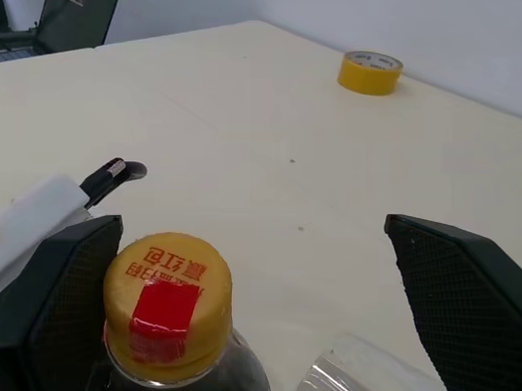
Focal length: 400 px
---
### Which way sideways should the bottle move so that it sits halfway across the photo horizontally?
Right

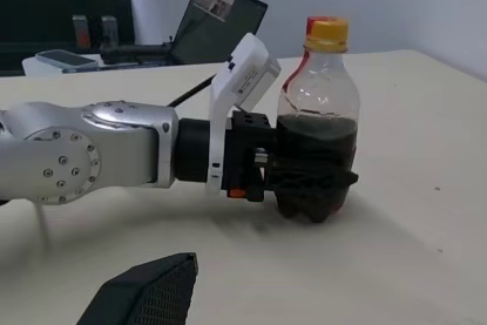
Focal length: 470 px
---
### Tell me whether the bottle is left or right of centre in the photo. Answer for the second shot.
Right

